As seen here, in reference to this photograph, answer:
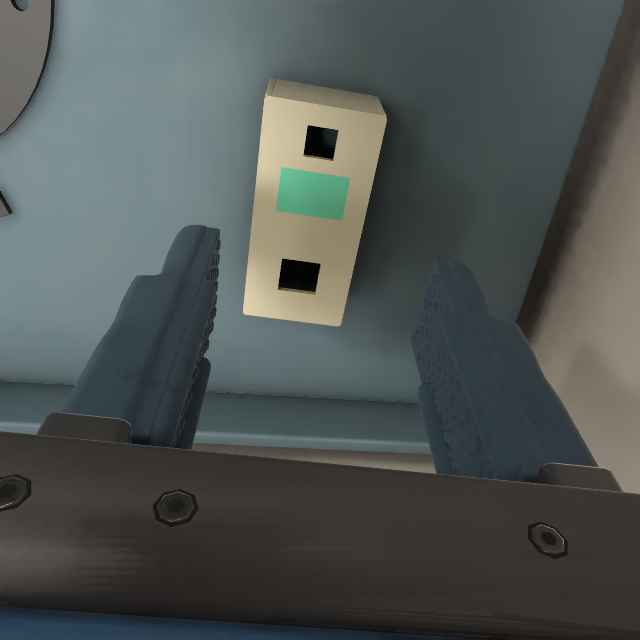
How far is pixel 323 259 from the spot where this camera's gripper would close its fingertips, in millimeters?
52

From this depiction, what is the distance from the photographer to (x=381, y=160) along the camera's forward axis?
21.3 centimetres

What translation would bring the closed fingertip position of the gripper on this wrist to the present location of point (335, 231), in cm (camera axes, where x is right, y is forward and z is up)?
(0.5, 4.4, 2.3)

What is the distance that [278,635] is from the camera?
5.0 cm

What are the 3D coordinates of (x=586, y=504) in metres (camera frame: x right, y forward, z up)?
(0.034, 0.069, -0.024)

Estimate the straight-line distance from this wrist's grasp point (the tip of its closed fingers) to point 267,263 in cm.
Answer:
5.6

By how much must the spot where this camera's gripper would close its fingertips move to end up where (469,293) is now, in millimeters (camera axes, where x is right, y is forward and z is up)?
(36, -21, -3)

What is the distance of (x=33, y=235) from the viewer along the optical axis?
22.9 cm

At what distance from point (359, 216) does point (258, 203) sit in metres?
0.036

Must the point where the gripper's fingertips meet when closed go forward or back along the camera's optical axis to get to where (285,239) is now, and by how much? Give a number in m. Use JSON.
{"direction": "forward", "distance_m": 0.046}

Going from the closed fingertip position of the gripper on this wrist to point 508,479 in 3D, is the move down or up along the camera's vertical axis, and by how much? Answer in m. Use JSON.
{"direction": "down", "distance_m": 0.035}

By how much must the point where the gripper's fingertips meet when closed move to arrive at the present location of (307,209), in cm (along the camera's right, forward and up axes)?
(-0.5, 3.9, 3.0)

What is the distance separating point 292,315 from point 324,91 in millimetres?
84

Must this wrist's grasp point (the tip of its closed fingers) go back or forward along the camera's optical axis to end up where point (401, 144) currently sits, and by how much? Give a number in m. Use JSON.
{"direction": "forward", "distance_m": 0.057}

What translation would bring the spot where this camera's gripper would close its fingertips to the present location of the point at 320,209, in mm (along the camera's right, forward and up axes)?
(0, 39, 30)

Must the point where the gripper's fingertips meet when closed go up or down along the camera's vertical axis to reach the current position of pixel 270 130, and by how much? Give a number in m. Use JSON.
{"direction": "up", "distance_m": 0.053}

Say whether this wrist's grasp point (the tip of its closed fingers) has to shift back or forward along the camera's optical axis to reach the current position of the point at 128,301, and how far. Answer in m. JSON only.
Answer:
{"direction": "back", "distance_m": 0.046}

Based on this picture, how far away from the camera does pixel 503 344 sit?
115mm

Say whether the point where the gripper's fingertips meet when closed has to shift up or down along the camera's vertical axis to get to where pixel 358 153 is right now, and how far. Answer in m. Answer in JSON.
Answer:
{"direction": "up", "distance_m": 0.047}
